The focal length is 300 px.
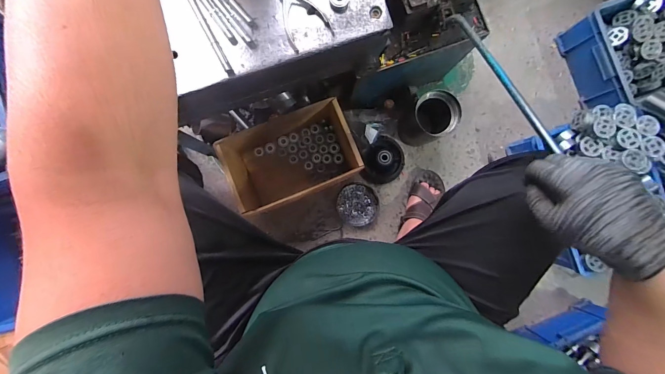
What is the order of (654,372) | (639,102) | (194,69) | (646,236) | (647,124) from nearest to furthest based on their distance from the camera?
1. (646,236)
2. (654,372)
3. (194,69)
4. (647,124)
5. (639,102)

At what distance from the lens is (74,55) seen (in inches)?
6.71

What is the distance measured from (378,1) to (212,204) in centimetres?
41.9

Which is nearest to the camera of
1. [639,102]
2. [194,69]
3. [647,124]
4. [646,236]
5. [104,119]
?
[104,119]

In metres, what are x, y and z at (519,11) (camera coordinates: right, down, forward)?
(0.592, -0.556, 0.961)

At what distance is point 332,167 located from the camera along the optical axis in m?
0.885

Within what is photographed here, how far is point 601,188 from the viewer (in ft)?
1.015

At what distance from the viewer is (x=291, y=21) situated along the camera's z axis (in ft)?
1.586

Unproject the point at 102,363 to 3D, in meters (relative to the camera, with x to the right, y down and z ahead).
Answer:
(-0.125, 0.095, 0.165)

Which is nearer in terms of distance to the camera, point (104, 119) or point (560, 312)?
point (104, 119)

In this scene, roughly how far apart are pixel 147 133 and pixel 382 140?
0.768 m

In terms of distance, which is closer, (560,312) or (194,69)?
(194,69)

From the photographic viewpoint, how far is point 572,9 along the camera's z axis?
102.7cm

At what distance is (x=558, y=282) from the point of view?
38.44 inches

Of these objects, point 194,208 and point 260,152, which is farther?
point 260,152

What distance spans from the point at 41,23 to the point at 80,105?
50mm

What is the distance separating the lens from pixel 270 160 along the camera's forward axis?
2.928 feet

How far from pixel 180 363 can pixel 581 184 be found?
39.2cm

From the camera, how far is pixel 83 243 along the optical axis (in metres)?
0.172

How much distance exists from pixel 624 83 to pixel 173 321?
120.2 cm

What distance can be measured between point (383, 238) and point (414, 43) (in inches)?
21.34

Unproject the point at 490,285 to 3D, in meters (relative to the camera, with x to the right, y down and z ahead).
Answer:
(0.266, 0.166, 0.512)

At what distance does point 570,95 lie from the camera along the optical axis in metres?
0.993
